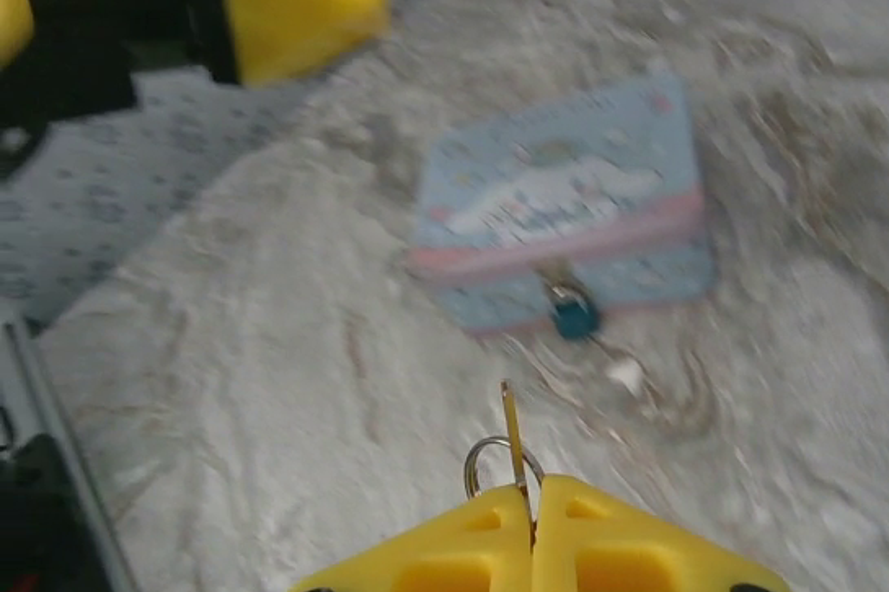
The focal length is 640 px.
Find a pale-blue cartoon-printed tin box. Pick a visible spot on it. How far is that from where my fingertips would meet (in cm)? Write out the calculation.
Where the fingertips would meet: pixel (532, 515), depth ~ 9.4 cm
Pale-blue cartoon-printed tin box: pixel (560, 209), depth ~ 35.8 cm
Forward = object depth - fingertip depth = 35.8 - 9.4 = 26.4 cm
Right of the fingertips ~ 1.9 cm
Down from the fingertips ~ -7.1 cm
Total distance = sqrt(forward**2 + right**2 + down**2) = sqrt(26.4**2 + 1.9**2 + (-7.1)**2) = 27.4 cm
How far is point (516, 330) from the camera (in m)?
0.413
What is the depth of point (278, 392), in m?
0.457
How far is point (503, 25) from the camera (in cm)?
64.6
